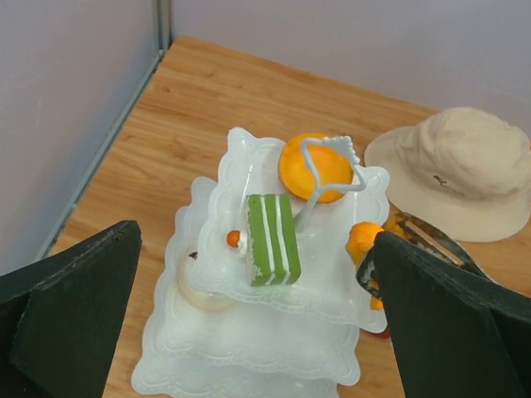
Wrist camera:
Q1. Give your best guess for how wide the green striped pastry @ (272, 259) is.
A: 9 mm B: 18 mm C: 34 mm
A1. C

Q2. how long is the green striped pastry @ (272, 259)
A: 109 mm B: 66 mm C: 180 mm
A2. B

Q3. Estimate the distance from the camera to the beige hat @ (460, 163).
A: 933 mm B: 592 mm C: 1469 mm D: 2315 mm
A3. B

